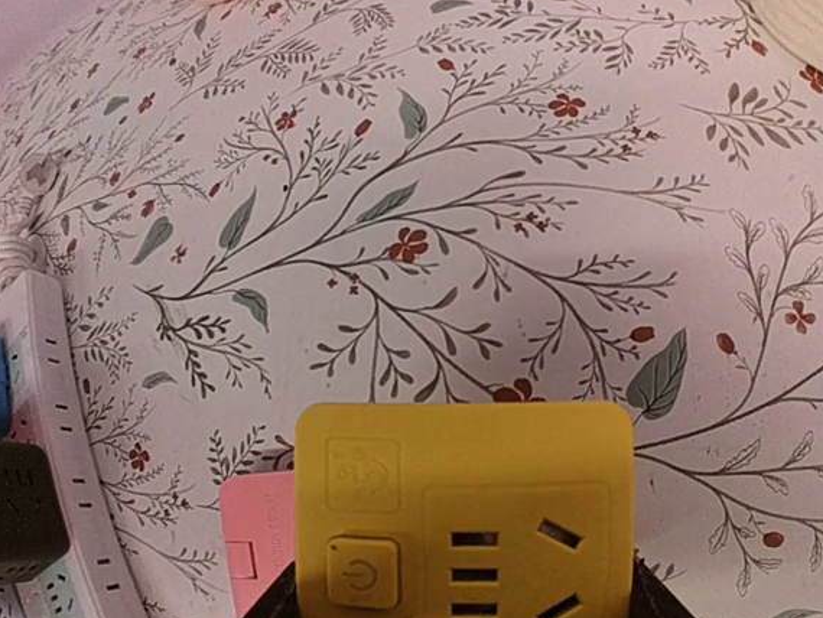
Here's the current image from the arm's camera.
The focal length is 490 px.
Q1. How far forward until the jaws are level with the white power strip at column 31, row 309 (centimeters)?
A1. approx. 12.9 cm

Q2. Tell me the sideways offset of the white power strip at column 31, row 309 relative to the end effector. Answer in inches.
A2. left: 9.5 in

